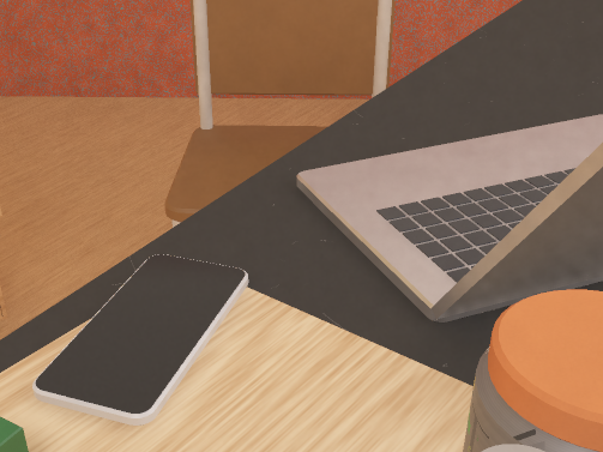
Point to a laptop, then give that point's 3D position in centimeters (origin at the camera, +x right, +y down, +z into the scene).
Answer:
(501, 178), at (16.0, -3.8, 65.9)

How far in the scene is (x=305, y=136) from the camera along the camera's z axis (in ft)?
5.800

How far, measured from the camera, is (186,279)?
52.8 centimetres

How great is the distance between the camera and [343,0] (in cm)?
166.8

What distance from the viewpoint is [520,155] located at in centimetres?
69.8

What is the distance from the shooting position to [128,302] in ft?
1.652

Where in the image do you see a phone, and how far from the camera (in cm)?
(142,339), 46.9 cm

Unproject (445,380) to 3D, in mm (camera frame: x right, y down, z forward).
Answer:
(81, 87, 455)

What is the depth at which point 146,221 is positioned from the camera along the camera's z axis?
2.382m

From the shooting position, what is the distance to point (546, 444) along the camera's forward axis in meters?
0.260

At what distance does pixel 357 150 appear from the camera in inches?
28.97

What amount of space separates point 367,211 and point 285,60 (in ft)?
3.867

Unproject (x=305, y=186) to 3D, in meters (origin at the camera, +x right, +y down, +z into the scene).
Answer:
(0.003, -0.032, 0.650)

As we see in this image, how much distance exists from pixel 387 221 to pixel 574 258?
0.155 m
